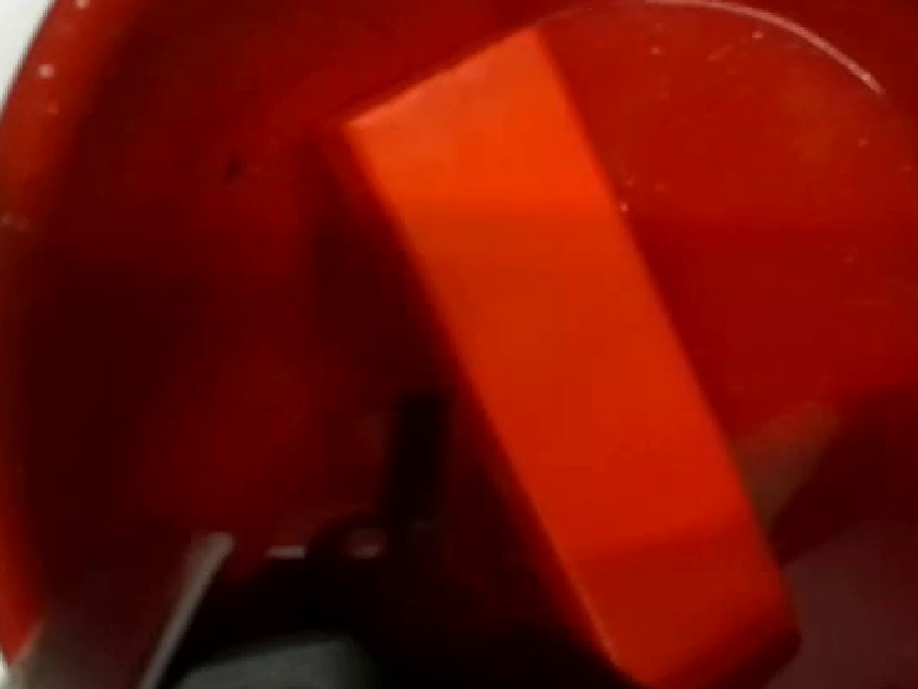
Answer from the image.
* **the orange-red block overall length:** 85 mm
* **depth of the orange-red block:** 142 mm
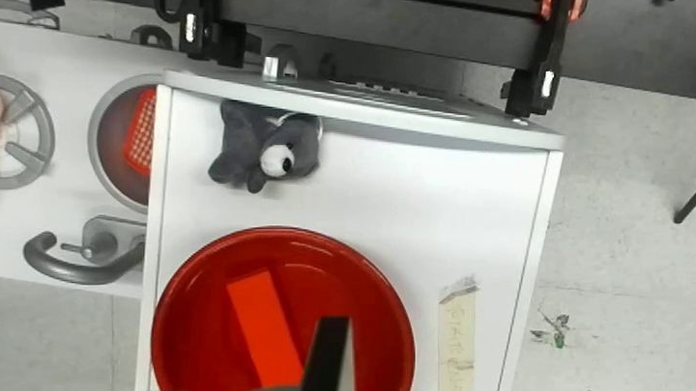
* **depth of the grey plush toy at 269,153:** 405 mm
